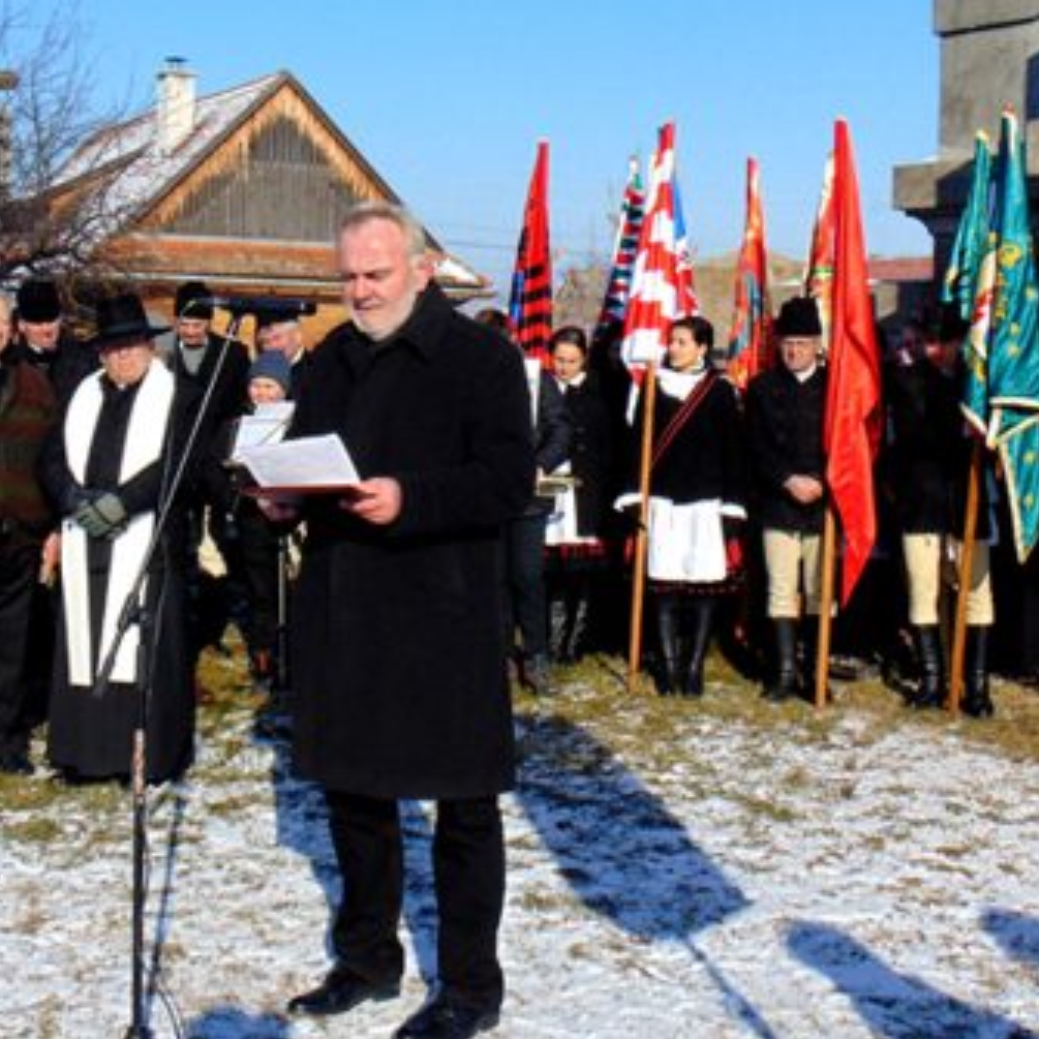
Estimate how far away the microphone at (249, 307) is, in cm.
483.2
